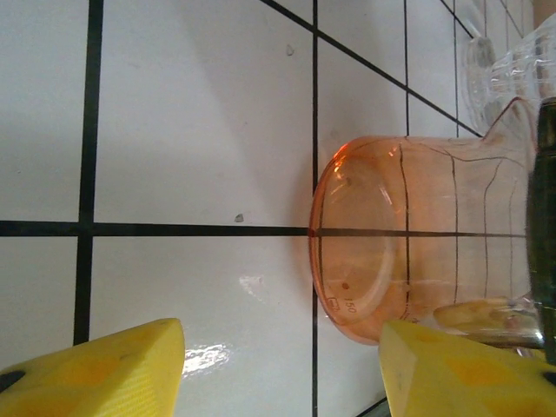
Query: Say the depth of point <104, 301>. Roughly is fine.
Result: ~4 in.
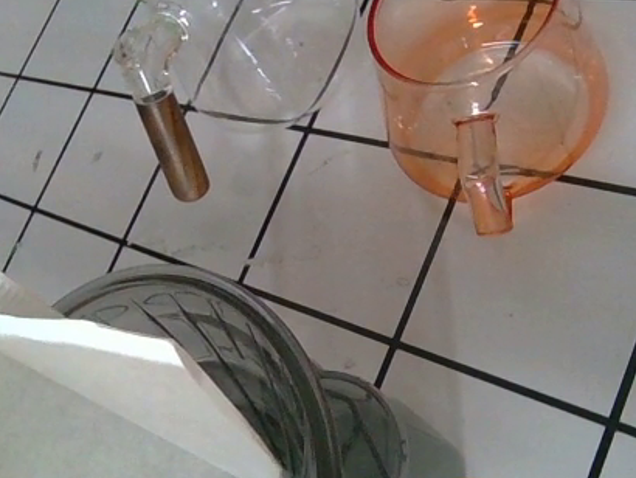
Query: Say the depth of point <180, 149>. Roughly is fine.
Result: ~13 in.
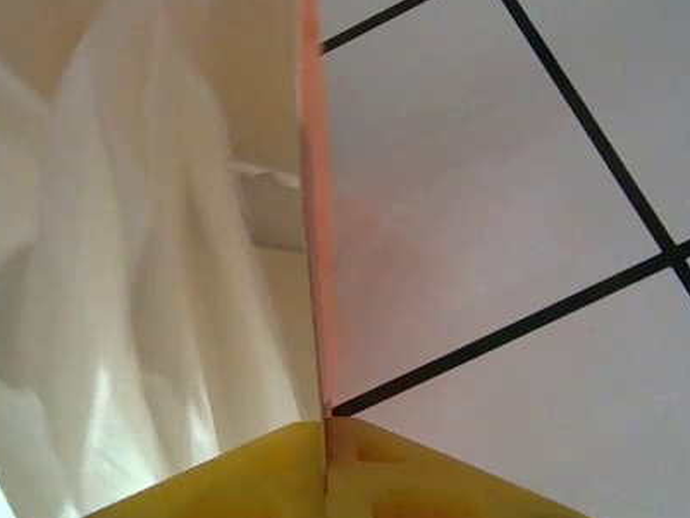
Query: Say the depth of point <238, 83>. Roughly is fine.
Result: ~8 in.
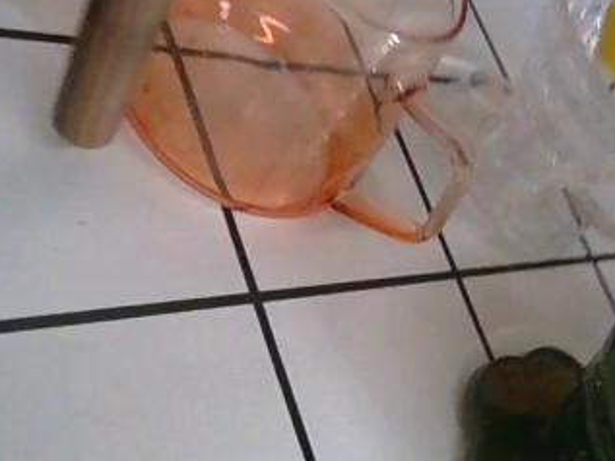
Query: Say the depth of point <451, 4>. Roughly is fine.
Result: ~16 in.
